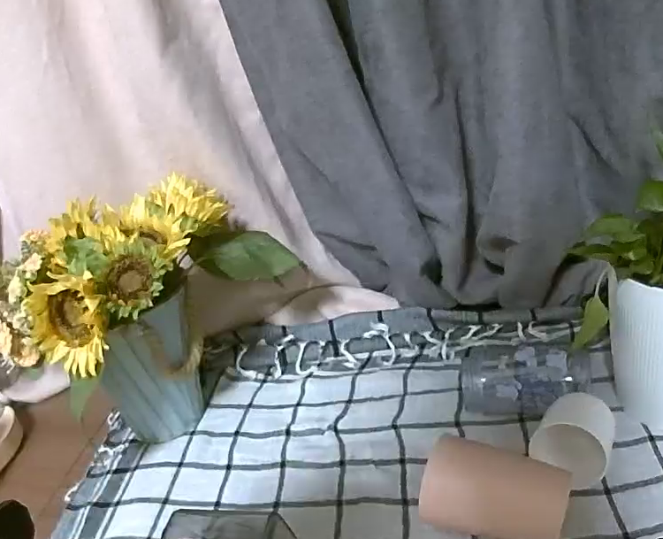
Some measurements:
Distance, the point at 622,65 to the point at 19,289 (cm)? Digits only.
60.6
Is the point at 258,32 nearer to the camera than the point at 622,65, or the other way round?
point at 622,65
The point at 326,11 is how far from the camera (cm)? Digits only.
49.8
Please tell me the depth of the point at 643,110 as seen from the camera. Answer in cm. Digits only.
46.4
The point at 19,289 or the point at 39,69, farther from camera?
point at 39,69
is the camera less than 200 cm away from the point at 224,339
Return a boolean.
True
Give an estimate of the distance between the point at 643,110 and the point at 258,32. Answer in cm. Digits only.
39.7
